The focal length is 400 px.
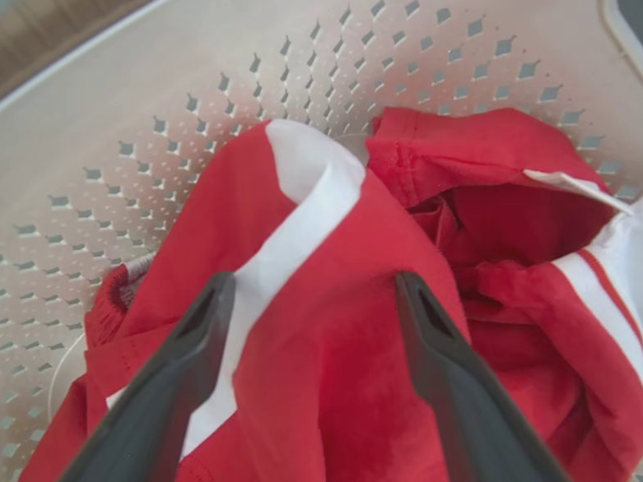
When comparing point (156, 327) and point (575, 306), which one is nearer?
point (575, 306)

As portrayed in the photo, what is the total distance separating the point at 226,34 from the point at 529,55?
0.113 metres

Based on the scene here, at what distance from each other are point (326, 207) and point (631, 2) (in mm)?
115

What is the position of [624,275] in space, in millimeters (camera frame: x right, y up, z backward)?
(107, -12, -139)

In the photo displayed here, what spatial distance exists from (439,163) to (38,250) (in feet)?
0.466

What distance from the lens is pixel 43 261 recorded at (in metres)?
0.128

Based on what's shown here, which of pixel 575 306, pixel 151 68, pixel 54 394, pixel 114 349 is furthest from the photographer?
pixel 54 394

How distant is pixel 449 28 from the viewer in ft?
0.521

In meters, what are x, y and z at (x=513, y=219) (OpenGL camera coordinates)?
(0.077, 0.009, -0.163)

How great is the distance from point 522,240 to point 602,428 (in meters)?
0.072

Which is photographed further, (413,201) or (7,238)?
(413,201)

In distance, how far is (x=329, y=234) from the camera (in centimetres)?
11.9

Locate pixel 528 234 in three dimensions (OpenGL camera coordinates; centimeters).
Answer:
(8.2, 0.3, -16.0)

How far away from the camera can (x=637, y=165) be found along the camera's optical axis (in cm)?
15.3

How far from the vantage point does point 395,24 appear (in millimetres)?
156

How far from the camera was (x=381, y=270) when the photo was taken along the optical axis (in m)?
0.115

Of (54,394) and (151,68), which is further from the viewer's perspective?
(54,394)

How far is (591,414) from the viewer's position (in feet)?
0.432

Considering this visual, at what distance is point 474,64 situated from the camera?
16.9cm

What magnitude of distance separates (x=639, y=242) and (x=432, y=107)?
0.102 metres

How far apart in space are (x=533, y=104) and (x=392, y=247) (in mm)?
101

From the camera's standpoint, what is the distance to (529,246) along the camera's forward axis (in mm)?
159

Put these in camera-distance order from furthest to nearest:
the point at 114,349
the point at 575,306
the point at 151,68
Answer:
1. the point at 114,349
2. the point at 575,306
3. the point at 151,68
